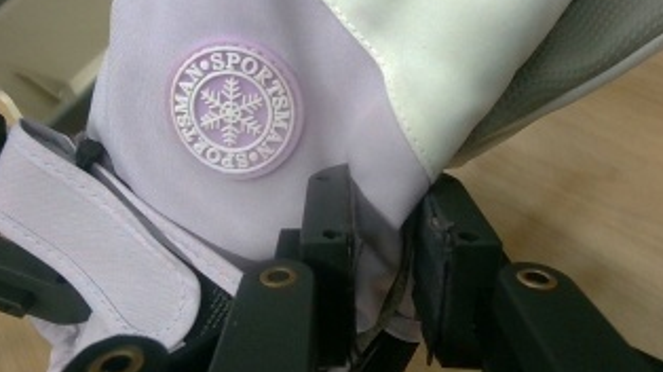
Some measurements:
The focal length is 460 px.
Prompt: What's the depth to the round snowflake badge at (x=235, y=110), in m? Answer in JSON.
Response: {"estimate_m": 0.088}

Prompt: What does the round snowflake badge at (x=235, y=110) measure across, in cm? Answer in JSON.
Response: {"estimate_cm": 2.5}

